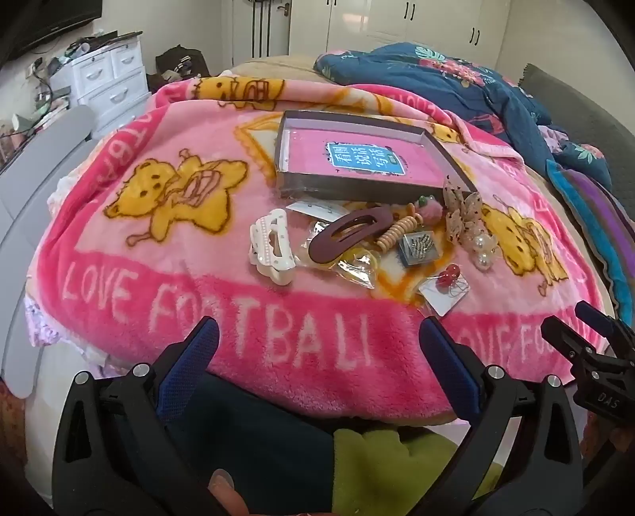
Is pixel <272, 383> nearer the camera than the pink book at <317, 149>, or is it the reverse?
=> Pixel <272, 383>.
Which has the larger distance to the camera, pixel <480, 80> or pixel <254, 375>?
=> Pixel <480, 80>.
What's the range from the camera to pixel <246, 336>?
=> 187 millimeters.
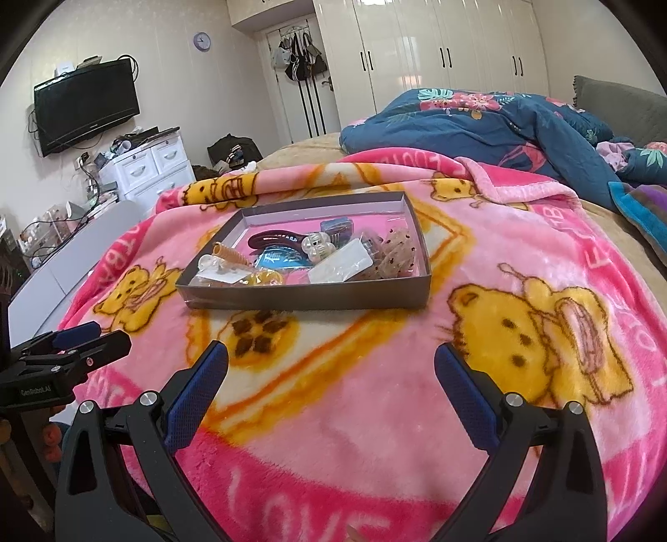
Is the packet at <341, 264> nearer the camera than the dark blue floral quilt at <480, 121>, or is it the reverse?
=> The packet.
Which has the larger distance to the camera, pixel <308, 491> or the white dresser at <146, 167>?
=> The white dresser at <146, 167>.
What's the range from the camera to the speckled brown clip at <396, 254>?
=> 247 millimeters.
